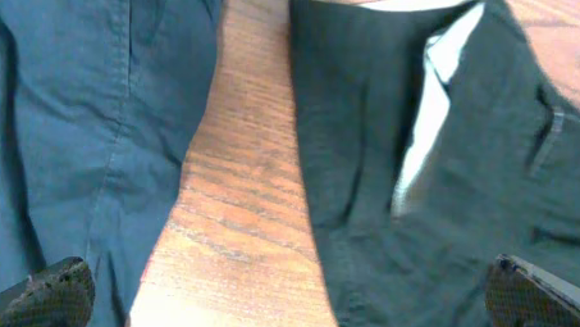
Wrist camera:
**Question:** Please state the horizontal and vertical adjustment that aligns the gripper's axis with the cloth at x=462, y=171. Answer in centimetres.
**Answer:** 14.6 centimetres to the right; 11.3 centimetres down.

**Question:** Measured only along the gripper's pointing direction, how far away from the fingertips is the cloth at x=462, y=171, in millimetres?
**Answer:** 232 millimetres.

